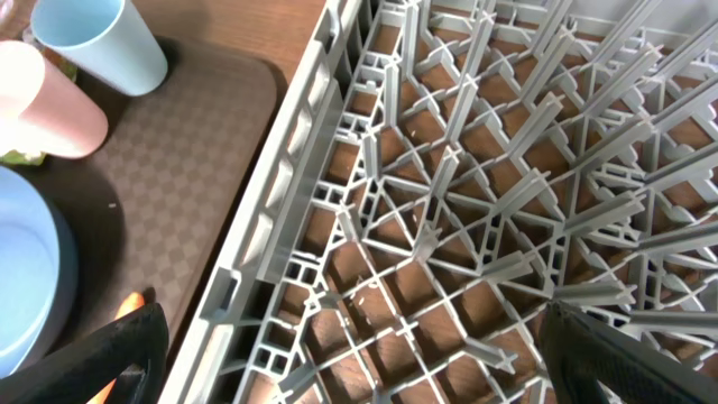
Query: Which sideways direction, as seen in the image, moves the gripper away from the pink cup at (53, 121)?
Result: right
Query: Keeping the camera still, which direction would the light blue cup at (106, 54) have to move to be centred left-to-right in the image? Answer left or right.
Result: right
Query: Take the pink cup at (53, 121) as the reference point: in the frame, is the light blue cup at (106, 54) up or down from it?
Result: up
